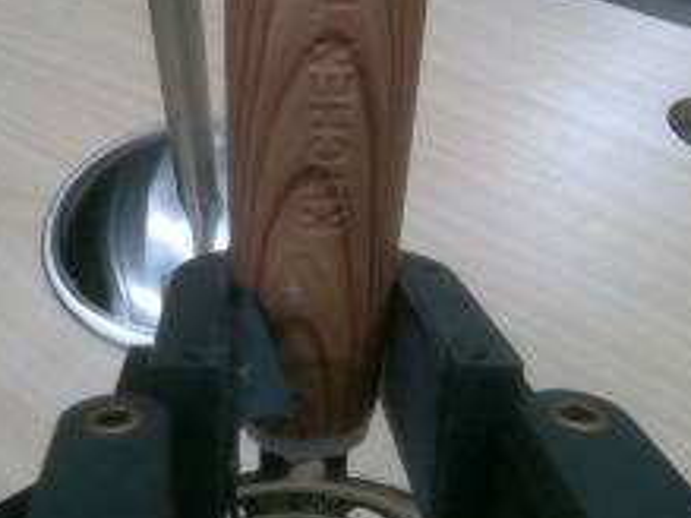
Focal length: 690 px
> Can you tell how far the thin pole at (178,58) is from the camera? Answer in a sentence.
The camera is 24.0 centimeters from the thin pole at (178,58).
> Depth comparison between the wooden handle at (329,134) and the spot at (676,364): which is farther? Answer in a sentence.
The farther one is the spot at (676,364).
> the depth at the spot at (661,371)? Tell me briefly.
Around 28.9 centimeters.
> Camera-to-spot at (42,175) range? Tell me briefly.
33.1 centimeters or so.
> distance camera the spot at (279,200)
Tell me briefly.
About 8.1 centimeters from the camera.
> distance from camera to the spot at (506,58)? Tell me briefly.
Approximately 41.1 centimeters.
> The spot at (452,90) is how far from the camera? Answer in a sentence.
Its depth is about 39.1 centimeters.
